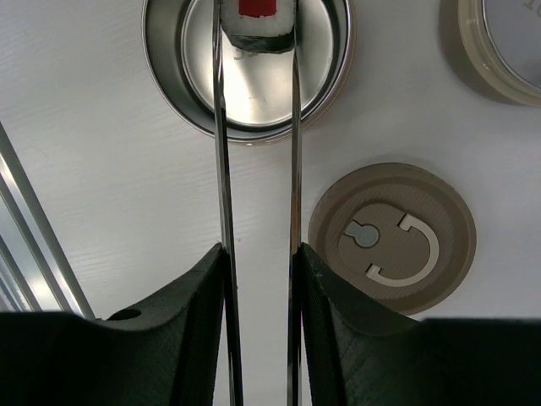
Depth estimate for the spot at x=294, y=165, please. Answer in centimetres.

roughly 23.7 centimetres

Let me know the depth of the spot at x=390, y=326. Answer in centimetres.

roughly 6.4 centimetres

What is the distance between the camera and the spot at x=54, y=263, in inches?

roughly 11.5 inches

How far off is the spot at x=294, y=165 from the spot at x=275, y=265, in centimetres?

roughly 8.3 centimetres

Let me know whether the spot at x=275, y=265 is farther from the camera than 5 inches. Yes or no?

yes

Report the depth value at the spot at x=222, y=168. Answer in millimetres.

roughly 244 millimetres

